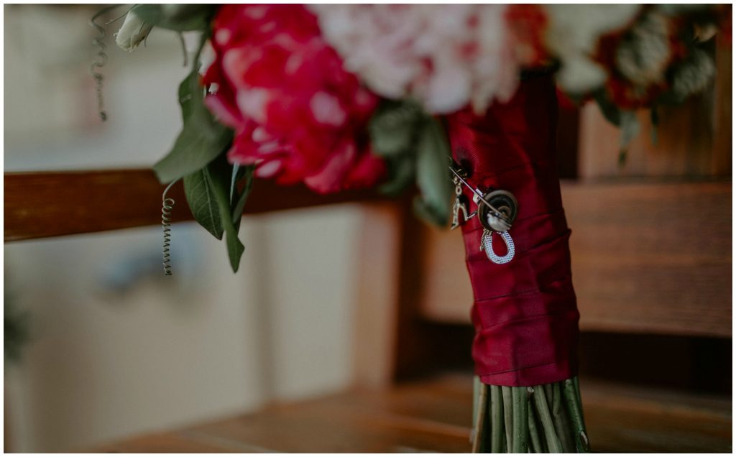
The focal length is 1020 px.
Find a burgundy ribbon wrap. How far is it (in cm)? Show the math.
Location: (537, 235)
Opposite edges: (522, 82), (528, 385)
Span in pixels = sqrt((528 - 522)**2 + (385 - 82)**2) = 303 px
Physical span ~ 14.0 cm
Depth = focal length * physical span / span in pixels = 1020 * 14.0 / 303 = 47.1 cm
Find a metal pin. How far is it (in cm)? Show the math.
Location: (479, 195)
Opposite edges: (448, 167), (507, 221)
Span in pixels = sqrt((507 - 448)**2 + (221 - 167)**2) = 80 px
Physical span ~ 3.6 cm
Depth = focal length * physical span / span in pixels = 1020 * 3.6 / 80 = 45.9 cm
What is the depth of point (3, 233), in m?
0.535
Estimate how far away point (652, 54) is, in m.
0.439
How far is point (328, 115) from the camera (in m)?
0.413
